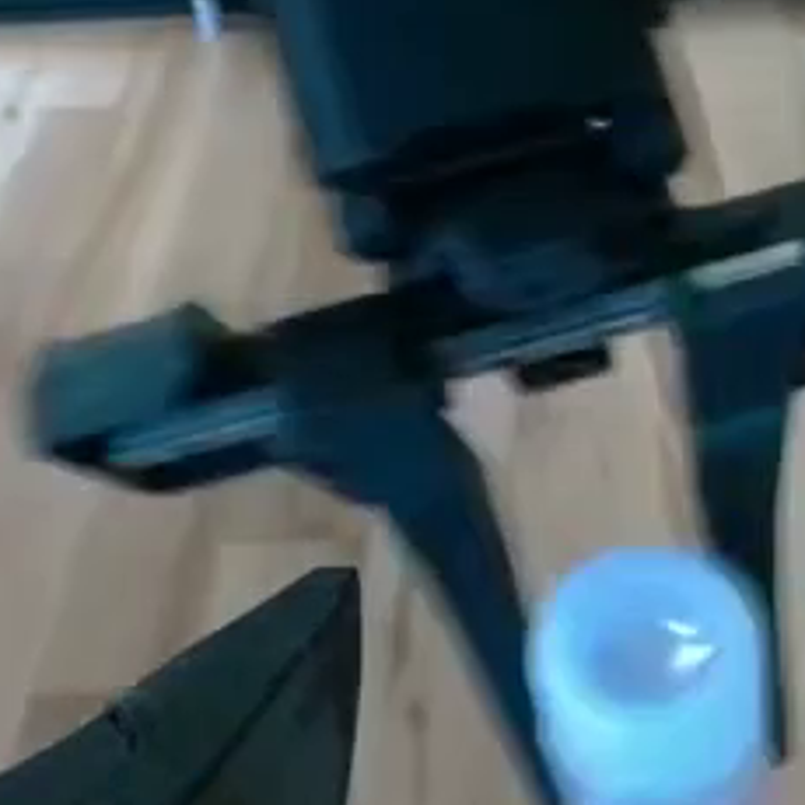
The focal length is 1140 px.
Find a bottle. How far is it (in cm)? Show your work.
Position in the image: (645, 708)
Edges: (539, 731), (766, 721)
Size in pixels = √((766 − 539)² + (731 − 721)²) = 227 px
Actual size ≈ 3.1 cm
Depth = focal length × actual size ÷ size in pixels = 1140 × 3.1 ÷ 227 = 15.6 cm
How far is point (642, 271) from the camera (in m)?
0.19
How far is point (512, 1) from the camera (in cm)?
17.1
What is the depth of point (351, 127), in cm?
16.5
